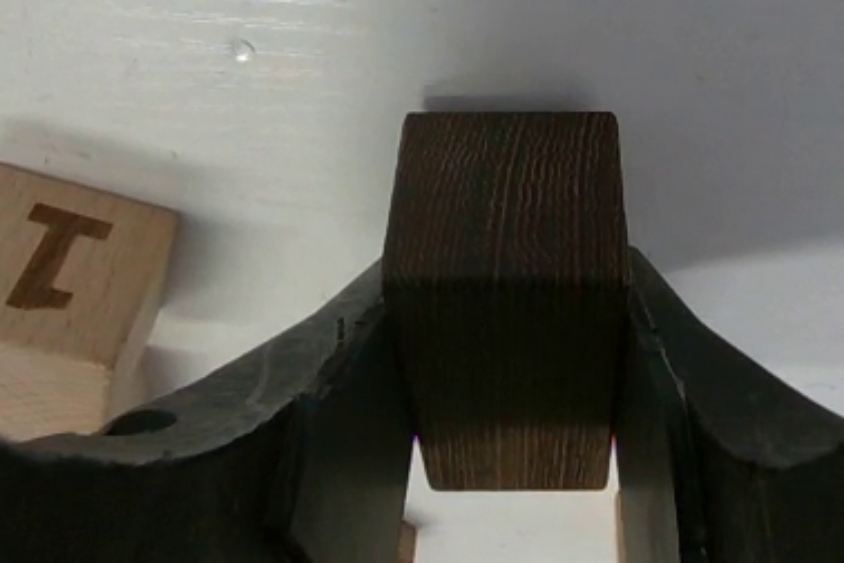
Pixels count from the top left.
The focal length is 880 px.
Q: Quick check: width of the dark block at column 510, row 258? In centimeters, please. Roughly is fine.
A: 3
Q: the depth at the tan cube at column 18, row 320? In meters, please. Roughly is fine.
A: 0.12
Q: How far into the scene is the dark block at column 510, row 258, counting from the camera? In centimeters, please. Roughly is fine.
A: 11
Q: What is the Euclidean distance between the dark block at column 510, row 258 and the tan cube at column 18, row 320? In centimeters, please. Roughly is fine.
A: 7
